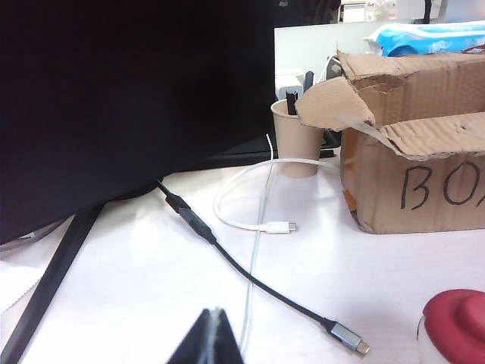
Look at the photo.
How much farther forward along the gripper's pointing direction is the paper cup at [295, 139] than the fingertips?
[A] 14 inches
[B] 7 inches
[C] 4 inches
[A]
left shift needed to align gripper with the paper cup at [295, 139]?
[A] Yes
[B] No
[B]
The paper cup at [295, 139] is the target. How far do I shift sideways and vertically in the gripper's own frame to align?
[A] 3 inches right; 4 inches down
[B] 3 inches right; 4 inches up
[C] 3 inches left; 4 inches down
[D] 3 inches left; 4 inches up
[A]
